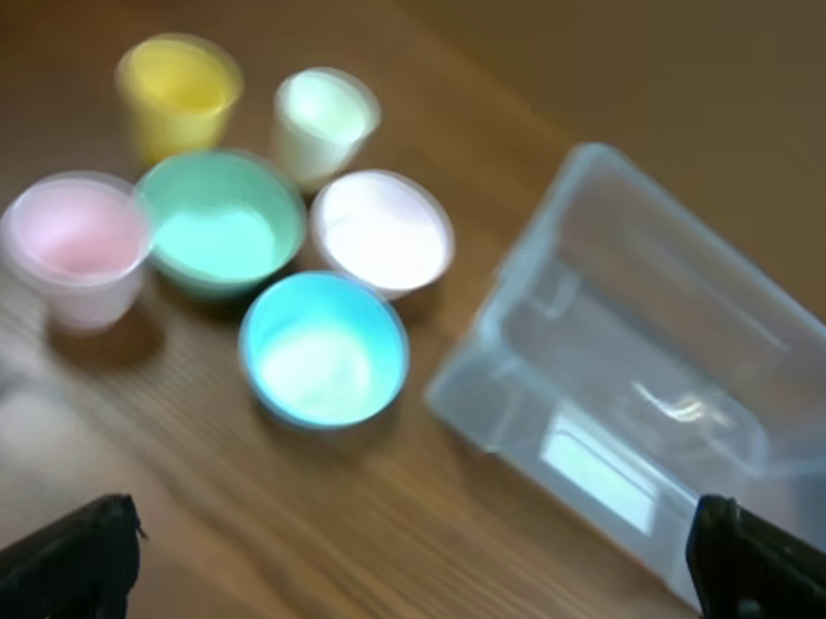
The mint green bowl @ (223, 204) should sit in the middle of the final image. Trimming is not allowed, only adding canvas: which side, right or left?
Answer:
Left.
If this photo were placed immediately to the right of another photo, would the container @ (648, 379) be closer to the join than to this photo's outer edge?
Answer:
No.
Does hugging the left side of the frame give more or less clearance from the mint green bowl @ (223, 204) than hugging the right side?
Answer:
Less.
